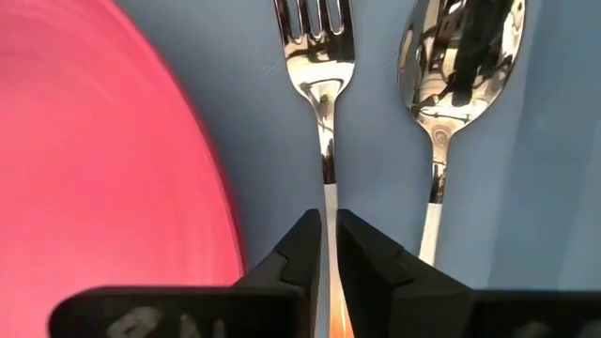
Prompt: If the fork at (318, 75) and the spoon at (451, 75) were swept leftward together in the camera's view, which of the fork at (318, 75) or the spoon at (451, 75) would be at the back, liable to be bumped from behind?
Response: the spoon

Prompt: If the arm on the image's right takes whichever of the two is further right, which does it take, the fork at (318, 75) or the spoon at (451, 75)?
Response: the spoon

